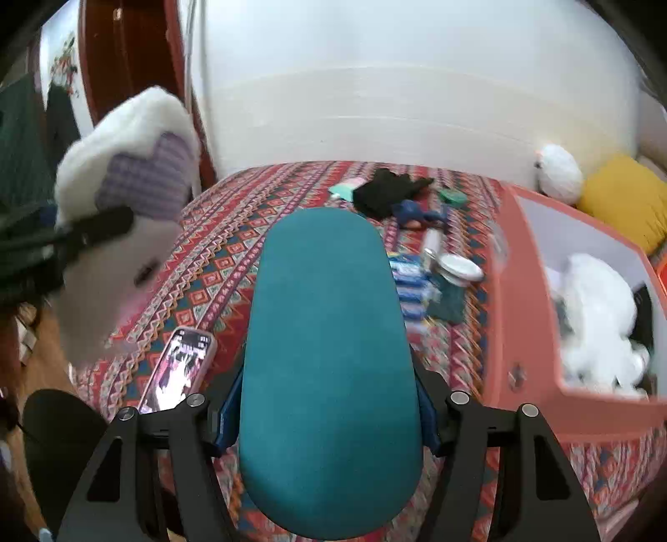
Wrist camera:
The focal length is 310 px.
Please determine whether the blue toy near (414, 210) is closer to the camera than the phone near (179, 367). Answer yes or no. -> No
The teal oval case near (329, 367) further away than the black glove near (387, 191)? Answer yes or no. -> No
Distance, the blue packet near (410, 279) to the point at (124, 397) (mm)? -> About 432 mm
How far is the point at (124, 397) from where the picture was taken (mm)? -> About 252 mm
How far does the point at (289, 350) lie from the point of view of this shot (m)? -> About 0.076 m
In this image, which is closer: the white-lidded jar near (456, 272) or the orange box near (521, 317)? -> The orange box
